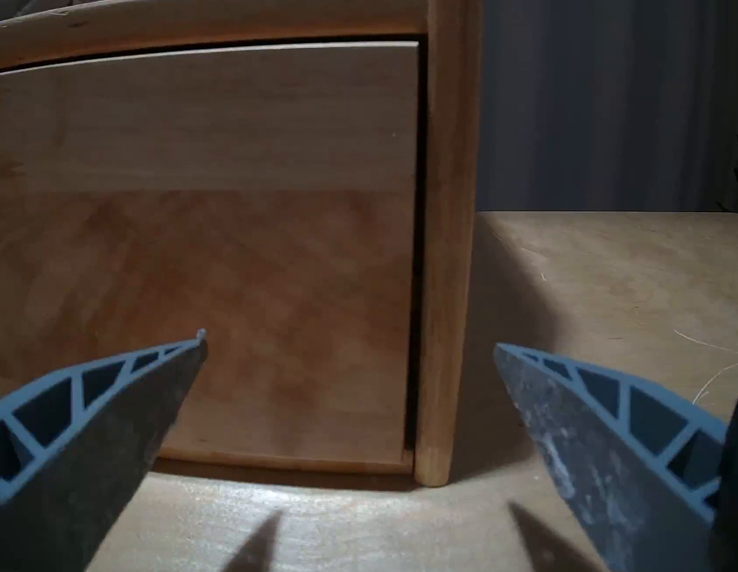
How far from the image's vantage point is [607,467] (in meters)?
0.072

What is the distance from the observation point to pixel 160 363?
87 millimetres

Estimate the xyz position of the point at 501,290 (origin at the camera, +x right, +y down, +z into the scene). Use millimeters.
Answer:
(96, 4, 312)

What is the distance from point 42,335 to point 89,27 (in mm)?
108

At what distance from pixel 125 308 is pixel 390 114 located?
0.105 meters

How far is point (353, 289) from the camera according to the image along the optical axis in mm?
129

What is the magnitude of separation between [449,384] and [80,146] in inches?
5.39

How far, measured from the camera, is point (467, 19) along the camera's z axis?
95 millimetres

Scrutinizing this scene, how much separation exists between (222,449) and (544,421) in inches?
4.88

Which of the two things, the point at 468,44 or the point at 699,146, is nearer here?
the point at 468,44

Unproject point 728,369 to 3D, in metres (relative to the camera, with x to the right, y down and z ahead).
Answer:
(0.202, 0.051, 0.220)

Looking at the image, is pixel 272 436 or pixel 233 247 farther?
pixel 272 436

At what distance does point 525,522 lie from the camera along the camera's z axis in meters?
0.152

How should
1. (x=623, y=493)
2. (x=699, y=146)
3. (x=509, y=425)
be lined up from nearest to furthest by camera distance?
(x=623, y=493) → (x=509, y=425) → (x=699, y=146)

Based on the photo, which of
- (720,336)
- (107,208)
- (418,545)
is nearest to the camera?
(107,208)

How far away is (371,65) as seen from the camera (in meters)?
0.099

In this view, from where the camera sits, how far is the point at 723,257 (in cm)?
36.0

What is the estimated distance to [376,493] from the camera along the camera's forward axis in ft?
0.544

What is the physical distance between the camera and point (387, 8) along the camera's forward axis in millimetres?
96

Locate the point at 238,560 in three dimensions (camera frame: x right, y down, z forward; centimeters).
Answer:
(-4.3, 9.3, 13.9)

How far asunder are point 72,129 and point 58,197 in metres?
0.023

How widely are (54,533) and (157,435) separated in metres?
0.031

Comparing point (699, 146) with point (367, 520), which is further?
point (699, 146)
